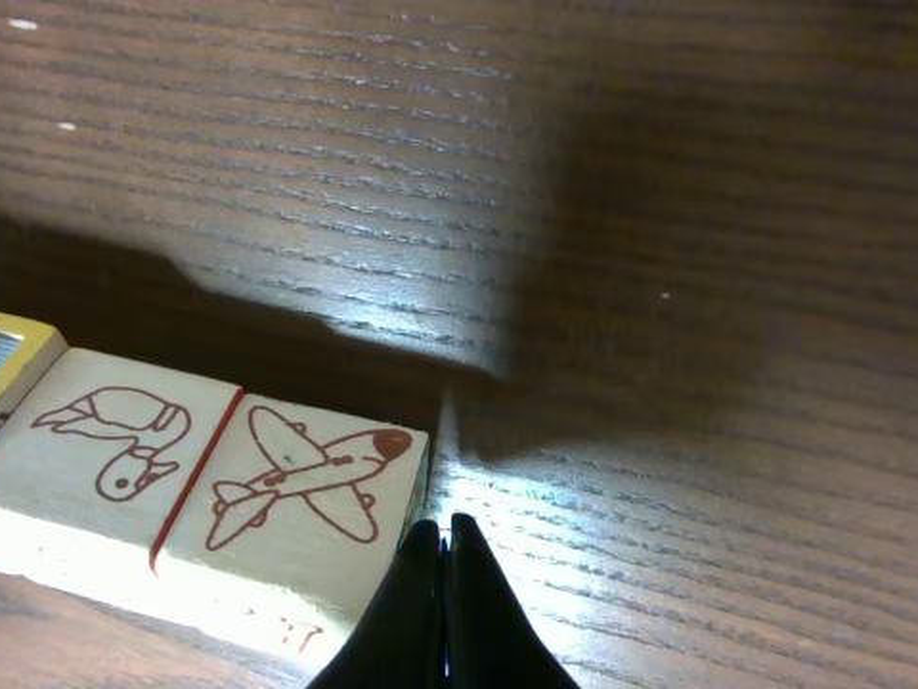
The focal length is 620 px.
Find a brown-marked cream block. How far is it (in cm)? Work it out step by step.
Location: (62, 498)
Edge pixels: (35, 579), (128, 360)
Size in pixels = sqrt((128 - 35)^2 + (579 - 360)^2) = 238 px
Real size: about 3.5 cm
Distance = focal length * real size / size in pixels = 620 * 3.5 / 238 = 9.1 cm
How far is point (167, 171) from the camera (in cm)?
10.9
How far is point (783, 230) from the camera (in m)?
0.089
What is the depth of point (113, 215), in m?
0.113
